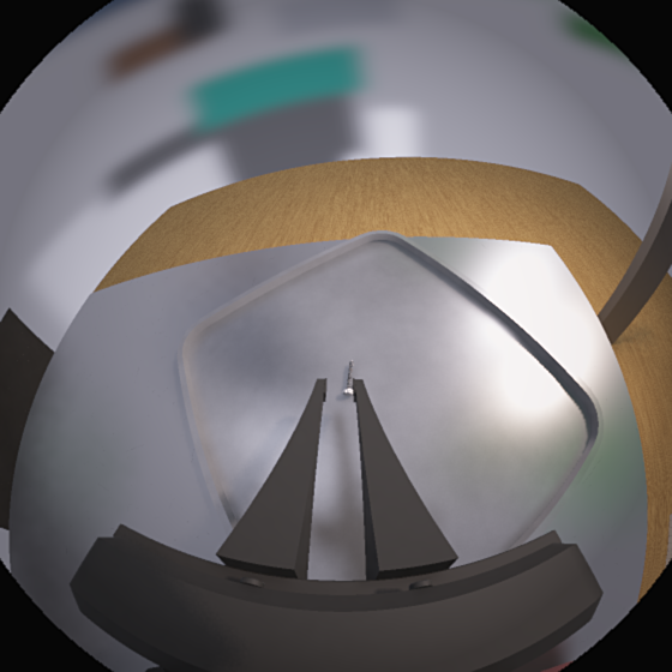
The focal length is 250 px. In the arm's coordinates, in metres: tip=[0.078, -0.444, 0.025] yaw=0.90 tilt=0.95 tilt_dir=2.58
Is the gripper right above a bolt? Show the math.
Bolt: pixel (349, 381)
Where the gripper would land if lowered straight down: (345, 399)
Error right in the image ≈ 0.003 m
Error up in the image ≈ 0.012 m
Image right, in the arm's axes = (cos(yaw), sin(yaw)) = (cos(0.90), sin(0.90)) = (0.622, 0.783)
Image up, in the arm's axes = (-sin(yaw), cos(yaw)) = (-0.783, 0.622)
Move = error right * image right + error up * image up = 0.003 * (0.622, 0.783) + 0.012 * (-0.783, 0.622) = (-0.008, 0.010) m
Target = tip + move = (0.078, -0.444) + (-0.008, 0.010) = (0.070, -0.434) m
Distance to move = sqrt((-0.008)^2 + 0.010^2) = 0.013 m
Lined up (within 0.02 m)? 0.013 < 0.02, so yes
